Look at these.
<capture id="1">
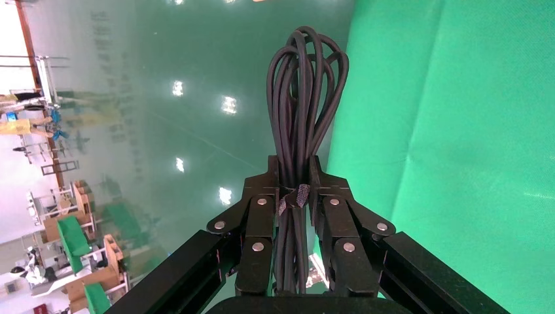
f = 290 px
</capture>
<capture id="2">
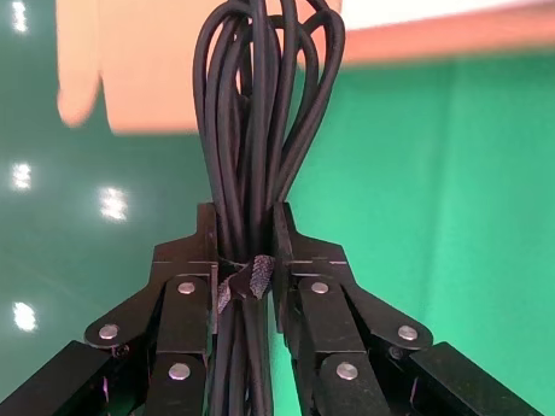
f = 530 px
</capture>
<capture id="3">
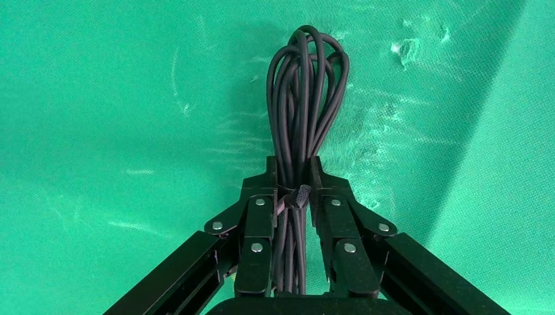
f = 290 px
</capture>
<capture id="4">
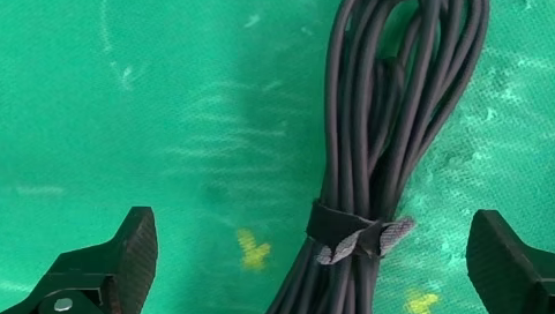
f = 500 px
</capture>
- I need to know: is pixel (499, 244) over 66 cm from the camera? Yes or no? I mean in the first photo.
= no
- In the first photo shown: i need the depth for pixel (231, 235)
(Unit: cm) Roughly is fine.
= 11
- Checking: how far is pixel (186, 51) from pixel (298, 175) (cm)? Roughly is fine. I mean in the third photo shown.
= 10
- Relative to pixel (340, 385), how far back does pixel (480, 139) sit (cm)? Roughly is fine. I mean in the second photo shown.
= 21
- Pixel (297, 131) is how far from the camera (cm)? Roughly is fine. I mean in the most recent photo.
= 17
